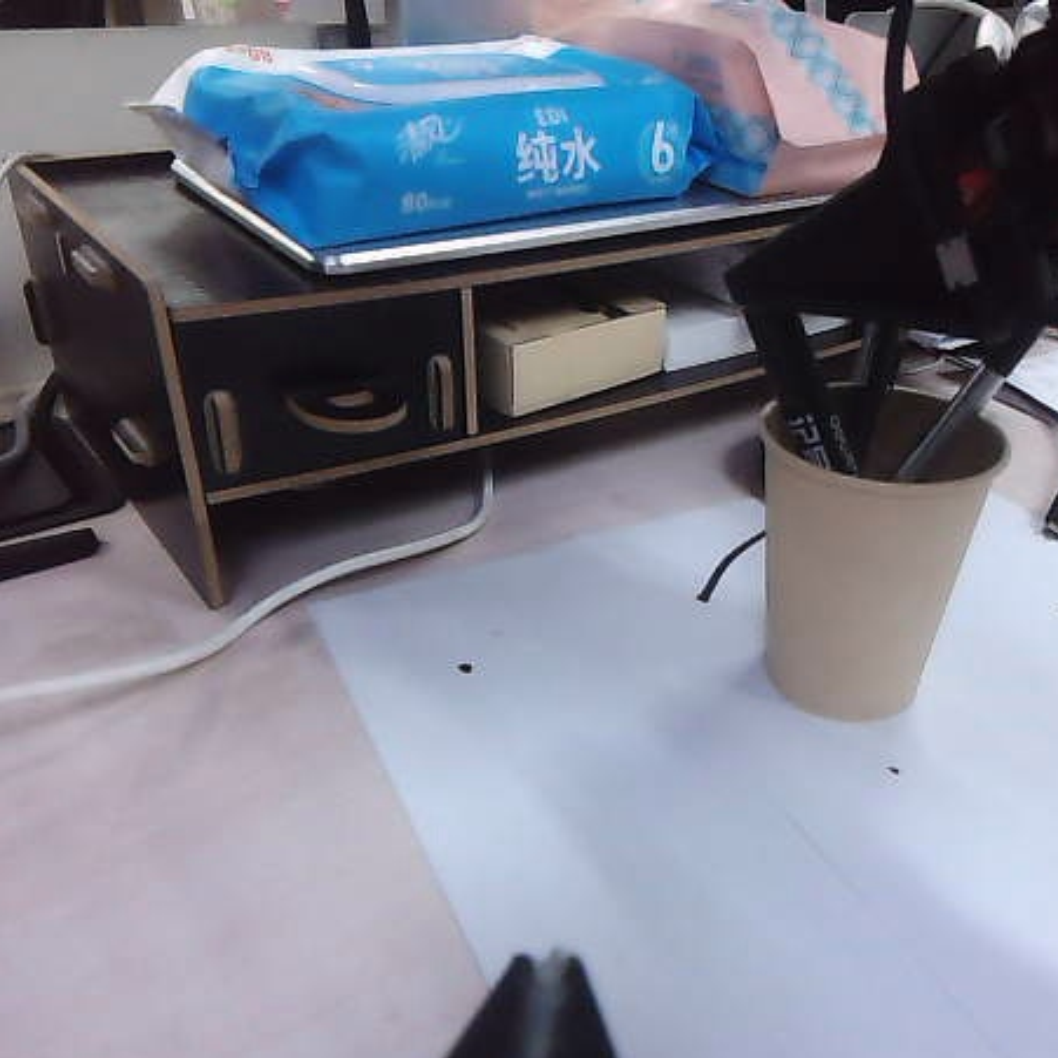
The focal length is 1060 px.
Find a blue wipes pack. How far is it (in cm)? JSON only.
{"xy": [350, 146], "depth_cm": 35.2}
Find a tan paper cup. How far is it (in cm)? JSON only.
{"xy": [862, 552], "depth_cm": 31.1}
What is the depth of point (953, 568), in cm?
32.7
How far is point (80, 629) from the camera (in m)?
0.373
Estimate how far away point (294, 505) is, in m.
0.454
